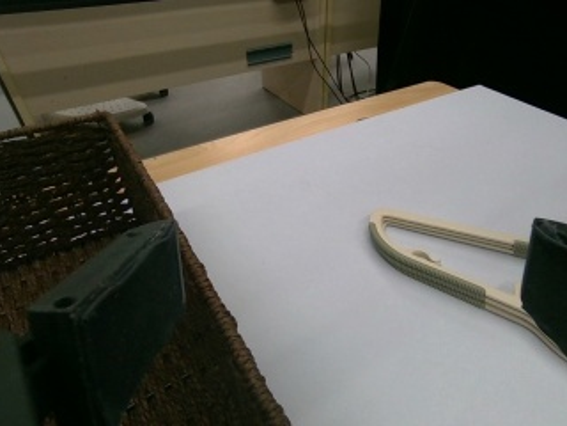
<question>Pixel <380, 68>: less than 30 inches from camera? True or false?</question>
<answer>false</answer>
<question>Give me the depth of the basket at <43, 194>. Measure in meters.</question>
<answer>roughly 0.33 meters</answer>
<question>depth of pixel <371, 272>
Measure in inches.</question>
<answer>roughly 13 inches</answer>
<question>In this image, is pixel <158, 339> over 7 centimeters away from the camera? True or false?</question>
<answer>true</answer>
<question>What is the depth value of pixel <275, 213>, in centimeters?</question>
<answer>roughly 41 centimeters</answer>
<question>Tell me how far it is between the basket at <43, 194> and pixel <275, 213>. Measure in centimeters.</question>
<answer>roughly 21 centimeters</answer>
